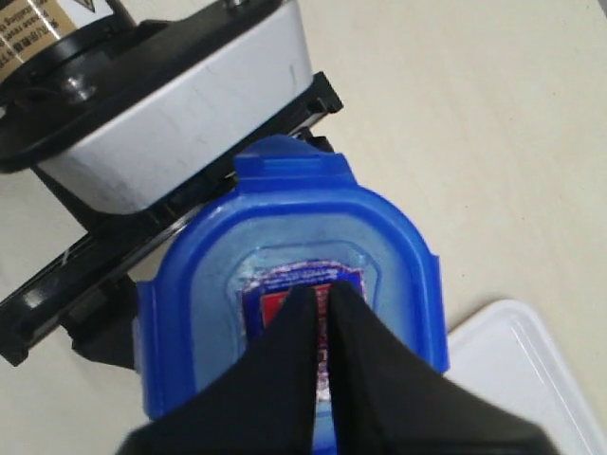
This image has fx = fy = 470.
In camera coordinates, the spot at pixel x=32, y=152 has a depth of 9.5 centimetres.
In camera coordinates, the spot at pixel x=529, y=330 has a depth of 36.2 centimetres.
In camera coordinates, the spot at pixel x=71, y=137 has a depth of 9.6 centimetres.
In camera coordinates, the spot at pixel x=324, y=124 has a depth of 32.9 centimetres.
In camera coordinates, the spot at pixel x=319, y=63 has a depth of 33.2 centimetres.
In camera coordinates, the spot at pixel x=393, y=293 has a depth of 13.4 centimetres.
